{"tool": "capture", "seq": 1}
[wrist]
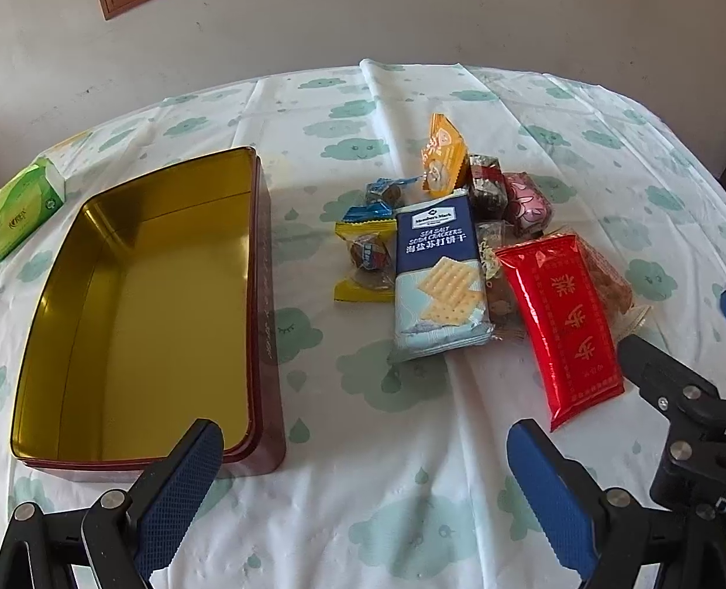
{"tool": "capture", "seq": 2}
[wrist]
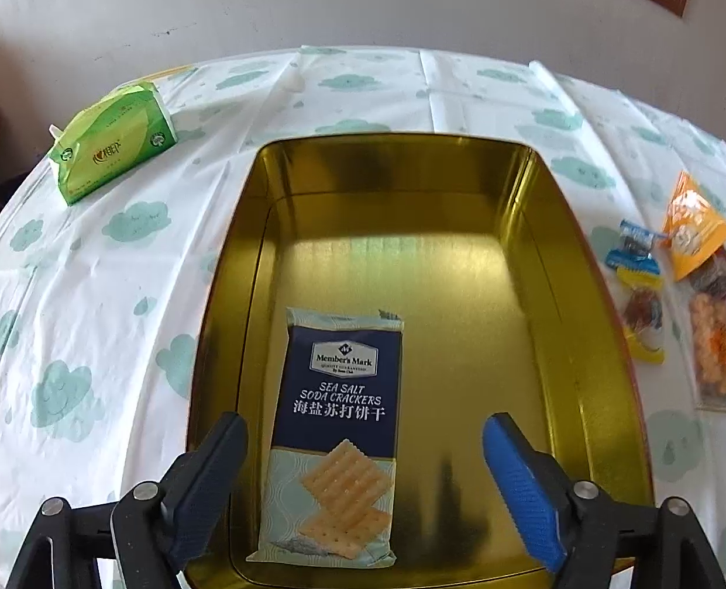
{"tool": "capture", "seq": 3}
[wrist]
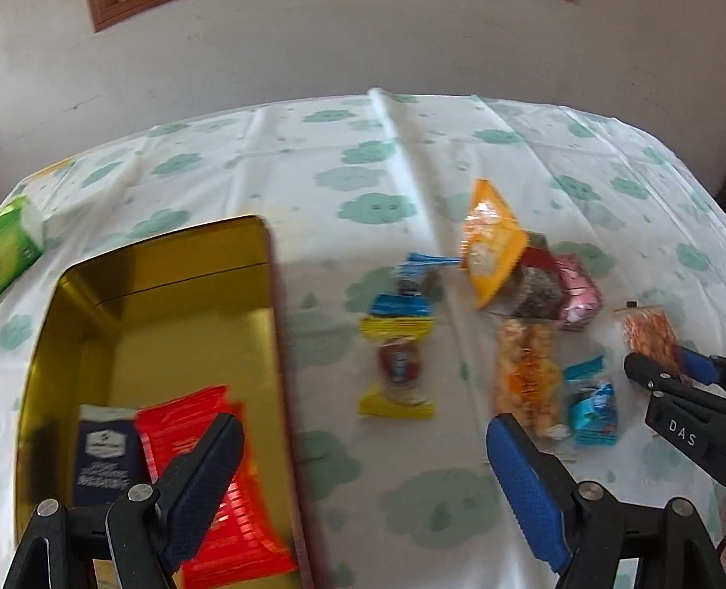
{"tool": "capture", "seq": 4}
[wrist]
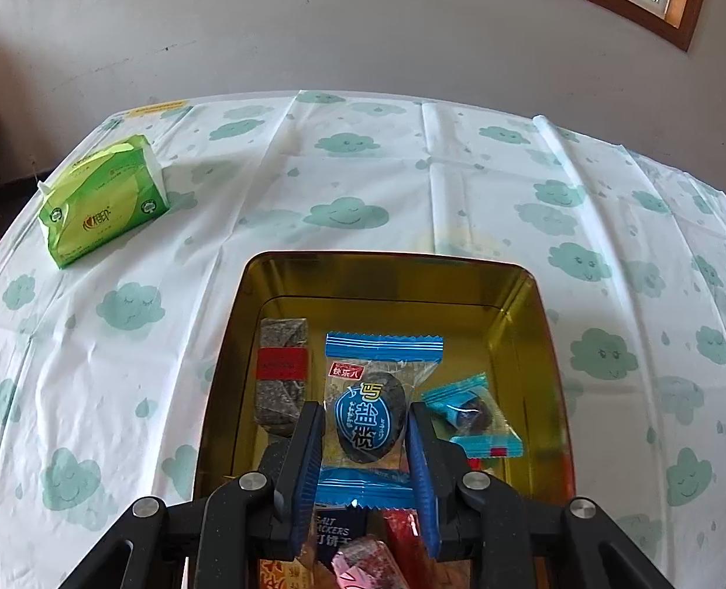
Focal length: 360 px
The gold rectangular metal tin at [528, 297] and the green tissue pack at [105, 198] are 352 mm apart.
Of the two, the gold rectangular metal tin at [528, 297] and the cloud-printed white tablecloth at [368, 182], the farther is the cloud-printed white tablecloth.
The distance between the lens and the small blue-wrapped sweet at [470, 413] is 178 mm.
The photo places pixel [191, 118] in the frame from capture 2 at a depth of 337 mm.
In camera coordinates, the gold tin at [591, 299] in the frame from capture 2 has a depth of 148 mm.
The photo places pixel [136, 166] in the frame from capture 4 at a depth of 265 mm.
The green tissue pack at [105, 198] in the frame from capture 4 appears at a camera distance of 260 mm.
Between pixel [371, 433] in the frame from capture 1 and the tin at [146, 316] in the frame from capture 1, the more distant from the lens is the tin at [146, 316] in the frame from capture 1.
